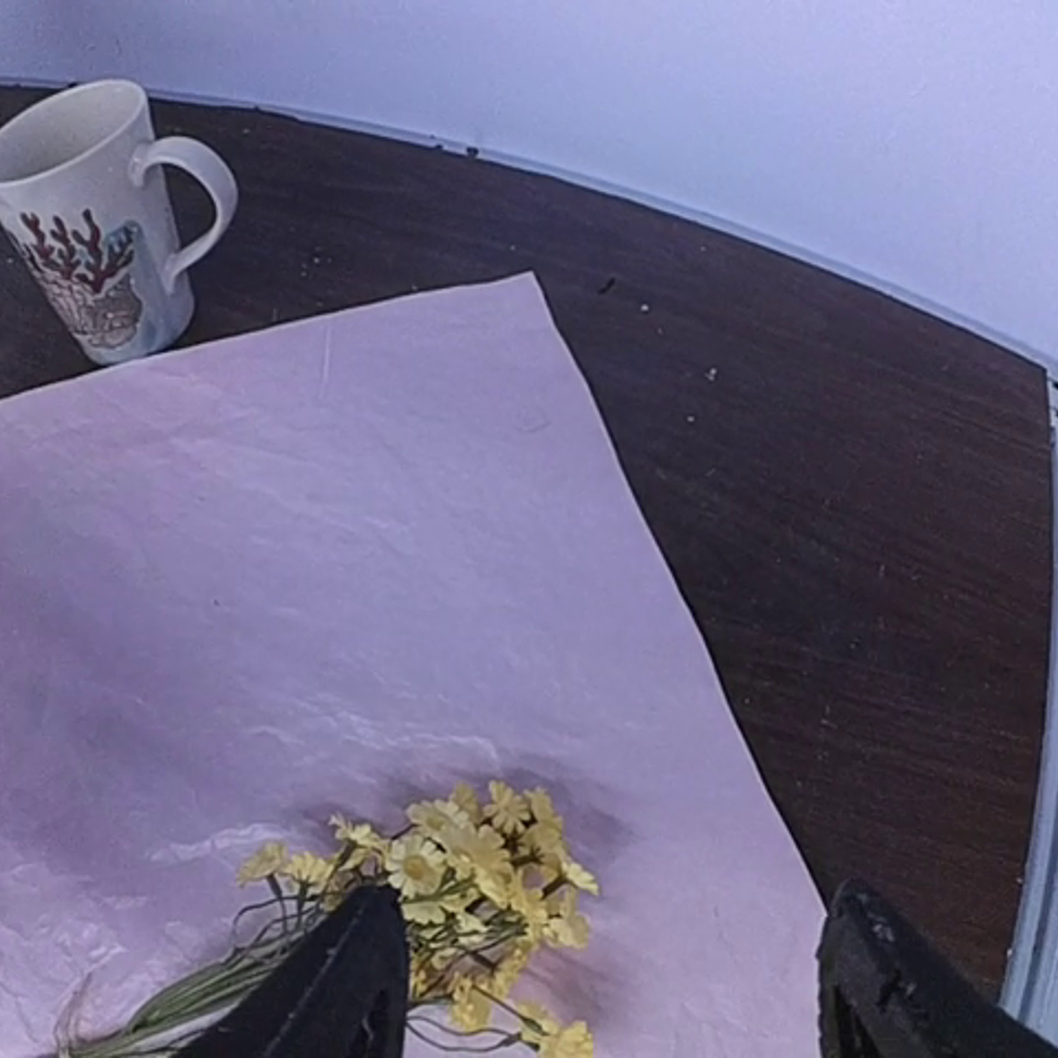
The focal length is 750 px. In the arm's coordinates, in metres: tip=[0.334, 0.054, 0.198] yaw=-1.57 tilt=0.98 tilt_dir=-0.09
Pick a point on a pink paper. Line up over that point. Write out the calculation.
Pink paper: at (223, 594)
Going straight down, the gripper lands at: (551, 937)
Gap right in the image ≈ -0.145 m
Gap up in the image ≈ 0.132 m
Image right, in the arm's axes = (cos(yaw), sin(yaw)) = (cos(-1.57), sin(-1.57)) = (0.001, -1.000)
Image up, in the arm's axes = (-sin(yaw), cos(yaw)) = (1.000, 0.001)
Move = gap right × image right + gap up × image up = -0.145 × (0.001, -1.000) + 0.132 × (1.000, 0.001) = (0.132, 0.145) m
New position = tip + move = (0.334, 0.054) + (0.132, 0.145) = (0.466, 0.199) m
Length of the move = √(0.132² + 0.145²) = 0.196 m
Already lined up (within 0.02 m)? 0.196 ≥ 0.02, so no
